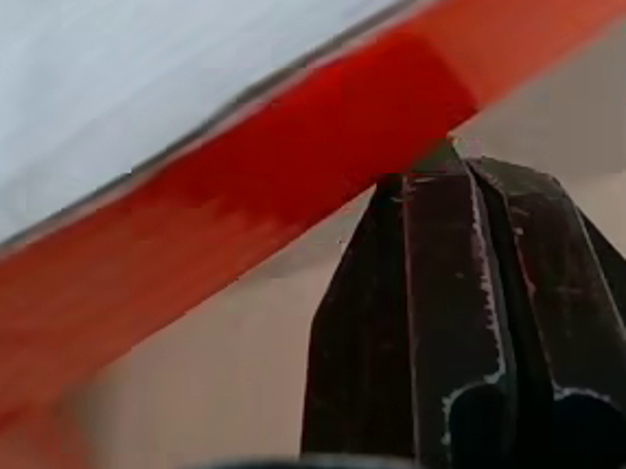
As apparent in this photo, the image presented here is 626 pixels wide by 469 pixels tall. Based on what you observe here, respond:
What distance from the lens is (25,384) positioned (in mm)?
78

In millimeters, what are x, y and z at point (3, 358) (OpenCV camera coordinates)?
(-25, 10, 75)

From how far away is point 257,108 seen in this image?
0.07 meters

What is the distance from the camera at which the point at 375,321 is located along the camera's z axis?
0.212 feet

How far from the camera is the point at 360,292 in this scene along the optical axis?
2.64 inches

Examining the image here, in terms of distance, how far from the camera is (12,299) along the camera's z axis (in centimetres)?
7.1

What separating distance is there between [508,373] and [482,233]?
0.01m

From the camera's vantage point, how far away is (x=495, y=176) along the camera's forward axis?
0.08m

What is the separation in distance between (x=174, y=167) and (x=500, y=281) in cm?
2.7

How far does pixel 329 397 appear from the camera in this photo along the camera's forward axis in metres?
0.06

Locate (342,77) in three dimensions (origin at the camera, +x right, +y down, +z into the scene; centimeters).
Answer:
(0.2, -1.2, 6.7)

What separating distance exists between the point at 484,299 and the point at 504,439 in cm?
1.0

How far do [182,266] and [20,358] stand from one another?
1.5 centimetres

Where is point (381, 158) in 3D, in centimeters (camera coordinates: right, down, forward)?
(0.6, -0.7, 7.6)

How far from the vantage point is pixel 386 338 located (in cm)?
6.3

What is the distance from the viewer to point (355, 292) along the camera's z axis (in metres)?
0.07
